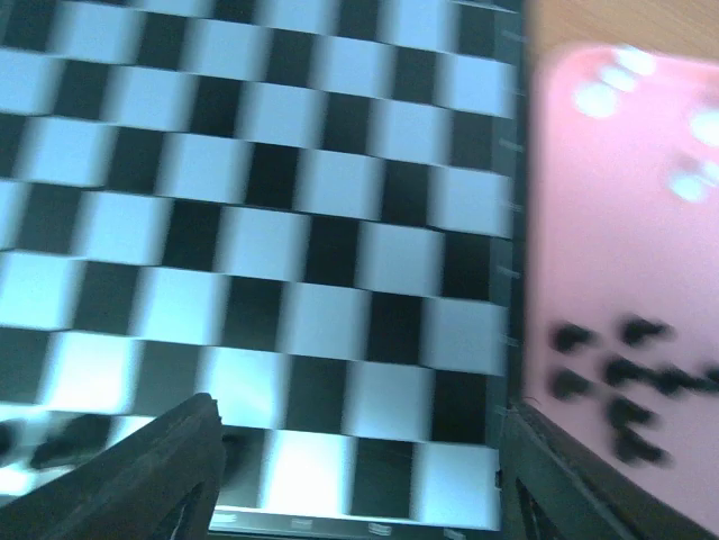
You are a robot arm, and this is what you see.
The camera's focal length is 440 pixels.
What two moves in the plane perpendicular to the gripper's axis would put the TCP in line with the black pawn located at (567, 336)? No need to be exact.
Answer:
right: 10 centimeters / down: 5 centimeters
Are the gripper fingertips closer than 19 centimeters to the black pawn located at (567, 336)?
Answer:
yes
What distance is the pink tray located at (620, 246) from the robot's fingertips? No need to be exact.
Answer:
20 centimeters
